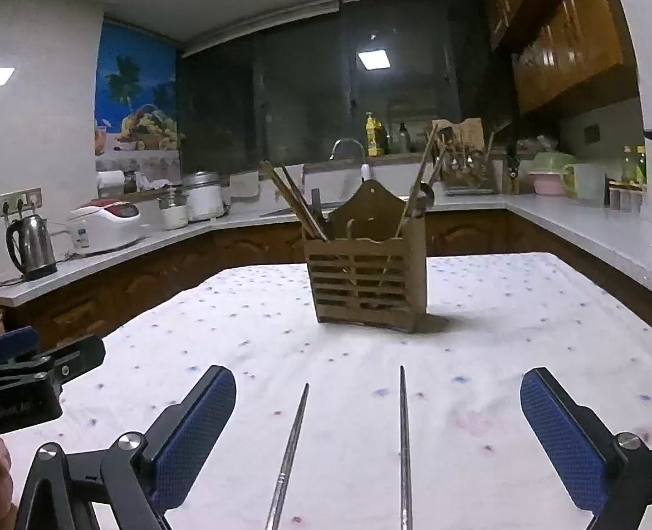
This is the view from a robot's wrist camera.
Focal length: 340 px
(1) What distance separates the surface at (471, 154) from the camera (metres)? Return JSON.
Solution: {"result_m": 1.57}
(2) Which one's further back, the surface at (122, 109) or the surface at (342, 403)? Return JSON.
Solution: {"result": "surface at (122, 109)"}
(3) Not the pixel distance, the real one: how far is the surface at (184, 87) from the surface at (122, 109) (metres)? Return JSON.
Solution: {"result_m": 0.68}
(4) The surface at (548, 361) from the surface at (471, 154), distance (metres)? Return JSON.
Solution: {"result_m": 1.55}
